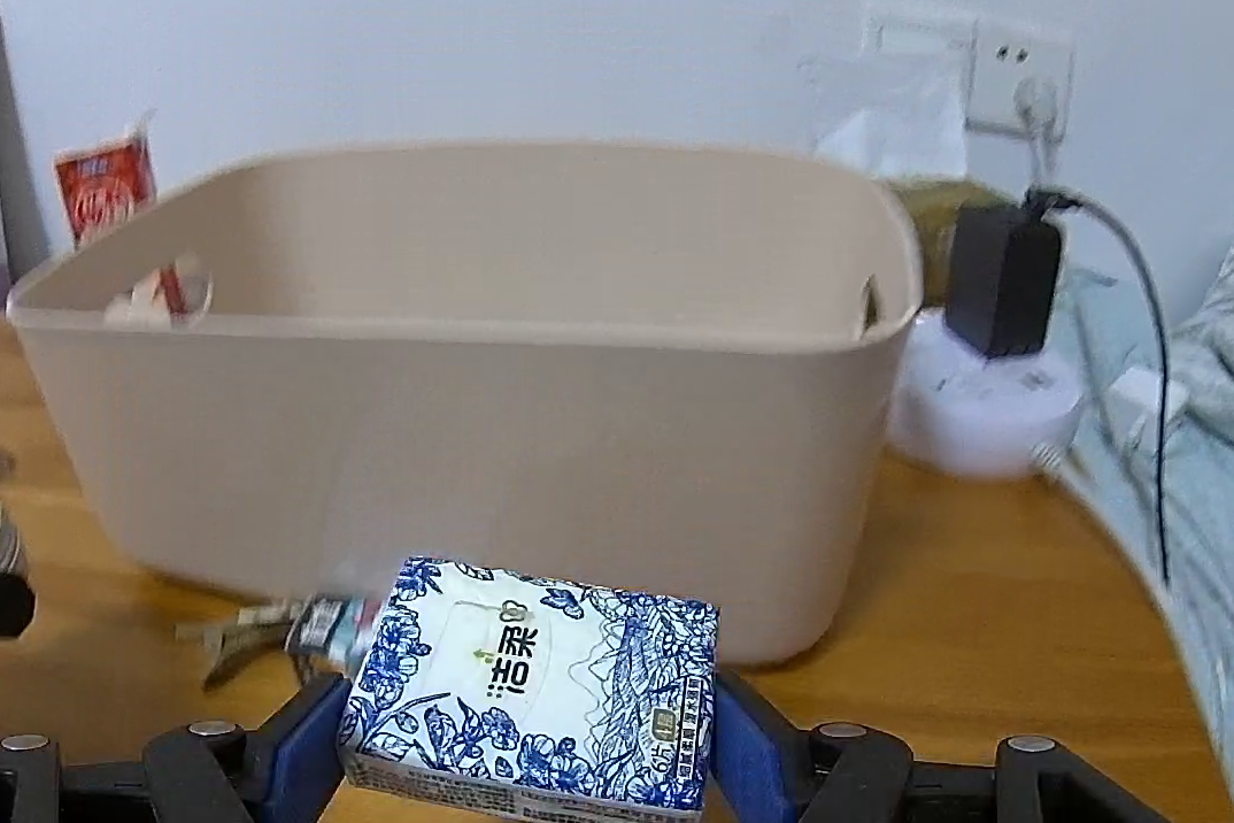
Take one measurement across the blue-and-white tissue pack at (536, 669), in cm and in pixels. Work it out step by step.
Physical size ≈ 3.9 cm
Endpoints: (513, 817), (551, 581)
Size in pixels = sqrt((551 - 513)^2 + (817 - 581)^2) = 239 px
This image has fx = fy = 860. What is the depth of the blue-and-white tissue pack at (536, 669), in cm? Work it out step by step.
Distance from the camera = focal length * physical size / size in pixels = 860 * 3.9 / 239 = 14.0 cm
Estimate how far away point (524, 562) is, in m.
0.241
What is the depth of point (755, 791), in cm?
10.7
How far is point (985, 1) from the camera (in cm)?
51.4
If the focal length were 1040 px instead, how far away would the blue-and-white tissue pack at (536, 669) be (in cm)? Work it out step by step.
Distance from the camera = focal length * physical size / size in pixels = 1040 * 3.9 / 239 = 17.0 cm
